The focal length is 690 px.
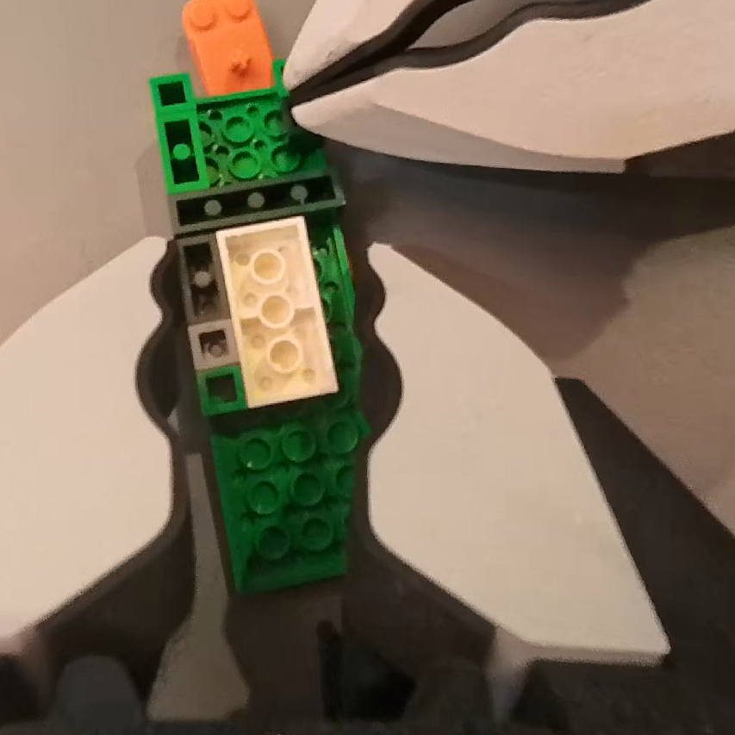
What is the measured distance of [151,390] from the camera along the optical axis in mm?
91

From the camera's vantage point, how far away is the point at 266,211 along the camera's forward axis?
12.4cm

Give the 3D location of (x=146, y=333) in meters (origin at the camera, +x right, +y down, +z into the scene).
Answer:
(-0.033, -0.006, 0.097)

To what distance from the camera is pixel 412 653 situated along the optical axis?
0.08m

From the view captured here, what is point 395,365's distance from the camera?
0.10m

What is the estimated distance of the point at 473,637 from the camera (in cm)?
7.0

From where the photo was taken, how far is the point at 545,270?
0.508 ft

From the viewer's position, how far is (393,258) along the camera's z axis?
0.393 ft

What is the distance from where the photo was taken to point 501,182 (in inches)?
6.15

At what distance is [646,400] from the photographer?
15.4 cm
